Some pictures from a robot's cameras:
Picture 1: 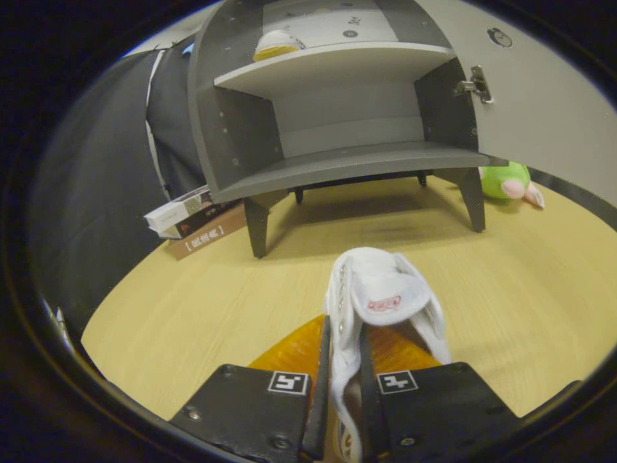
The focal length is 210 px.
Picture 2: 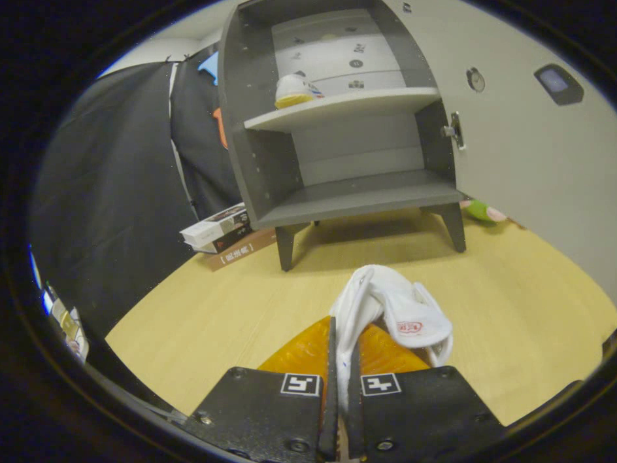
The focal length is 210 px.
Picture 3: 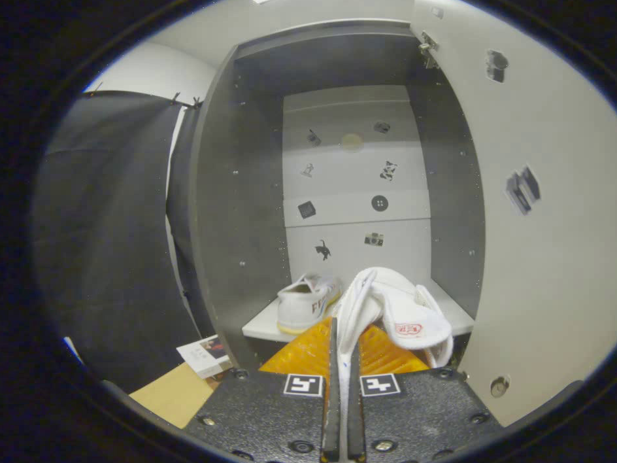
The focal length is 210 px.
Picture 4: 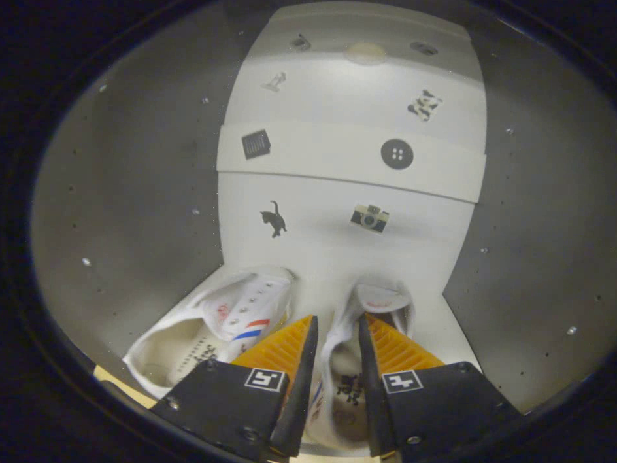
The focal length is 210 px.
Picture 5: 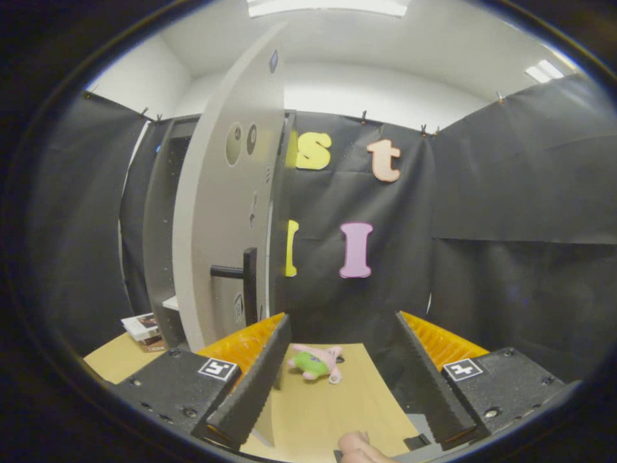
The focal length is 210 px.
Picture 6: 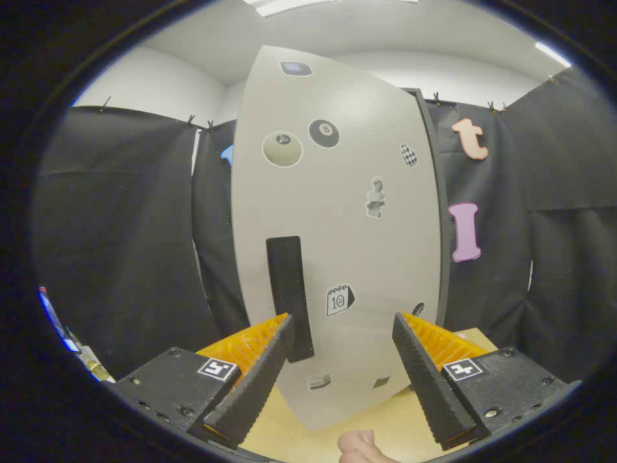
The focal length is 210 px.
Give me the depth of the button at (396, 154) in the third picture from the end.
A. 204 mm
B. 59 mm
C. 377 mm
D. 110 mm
A.
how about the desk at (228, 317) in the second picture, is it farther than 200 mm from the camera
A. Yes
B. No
A.
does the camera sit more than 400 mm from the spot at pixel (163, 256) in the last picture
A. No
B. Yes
B.
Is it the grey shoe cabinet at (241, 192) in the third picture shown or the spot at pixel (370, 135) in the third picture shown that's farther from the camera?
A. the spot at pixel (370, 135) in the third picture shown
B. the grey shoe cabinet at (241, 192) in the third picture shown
A.
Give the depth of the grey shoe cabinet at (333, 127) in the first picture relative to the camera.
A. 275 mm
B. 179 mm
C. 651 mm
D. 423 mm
D.
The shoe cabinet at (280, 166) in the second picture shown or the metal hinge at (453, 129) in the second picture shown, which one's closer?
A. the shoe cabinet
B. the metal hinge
B.
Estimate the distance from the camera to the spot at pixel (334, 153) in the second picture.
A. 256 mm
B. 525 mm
B.
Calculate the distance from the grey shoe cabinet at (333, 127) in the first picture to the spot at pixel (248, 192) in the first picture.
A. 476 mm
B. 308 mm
B.
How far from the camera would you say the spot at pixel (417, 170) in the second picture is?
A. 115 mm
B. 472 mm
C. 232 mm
B.
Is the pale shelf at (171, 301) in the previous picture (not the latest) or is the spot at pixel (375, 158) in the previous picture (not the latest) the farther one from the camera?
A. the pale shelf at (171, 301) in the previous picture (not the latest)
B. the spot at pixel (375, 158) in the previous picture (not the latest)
B.
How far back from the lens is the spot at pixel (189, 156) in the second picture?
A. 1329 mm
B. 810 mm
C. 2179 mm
B.
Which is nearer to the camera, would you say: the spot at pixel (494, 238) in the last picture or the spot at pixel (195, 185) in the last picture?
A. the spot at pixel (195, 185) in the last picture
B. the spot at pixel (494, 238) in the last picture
B.
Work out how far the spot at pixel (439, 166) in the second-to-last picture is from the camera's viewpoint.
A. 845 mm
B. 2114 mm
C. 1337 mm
A.
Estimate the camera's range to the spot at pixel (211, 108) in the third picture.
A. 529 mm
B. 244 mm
B.
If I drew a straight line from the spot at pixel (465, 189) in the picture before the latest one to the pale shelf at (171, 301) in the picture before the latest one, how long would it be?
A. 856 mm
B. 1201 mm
B.
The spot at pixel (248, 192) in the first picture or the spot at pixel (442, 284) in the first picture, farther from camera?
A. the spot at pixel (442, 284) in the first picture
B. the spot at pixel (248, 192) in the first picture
B.
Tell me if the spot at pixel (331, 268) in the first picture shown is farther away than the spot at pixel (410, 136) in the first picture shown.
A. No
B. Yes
A.
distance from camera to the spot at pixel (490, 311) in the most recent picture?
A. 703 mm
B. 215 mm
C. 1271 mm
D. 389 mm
A.
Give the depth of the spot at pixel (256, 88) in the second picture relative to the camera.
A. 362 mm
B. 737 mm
A.
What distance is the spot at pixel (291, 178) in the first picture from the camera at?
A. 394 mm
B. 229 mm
B.
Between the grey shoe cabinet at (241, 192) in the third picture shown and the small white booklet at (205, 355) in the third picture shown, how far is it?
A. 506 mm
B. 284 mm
A.
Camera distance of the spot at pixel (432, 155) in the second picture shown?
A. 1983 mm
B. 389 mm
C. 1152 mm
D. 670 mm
B.
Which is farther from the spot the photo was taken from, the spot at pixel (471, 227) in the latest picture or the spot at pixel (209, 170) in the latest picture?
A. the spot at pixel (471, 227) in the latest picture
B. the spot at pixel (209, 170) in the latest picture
B.
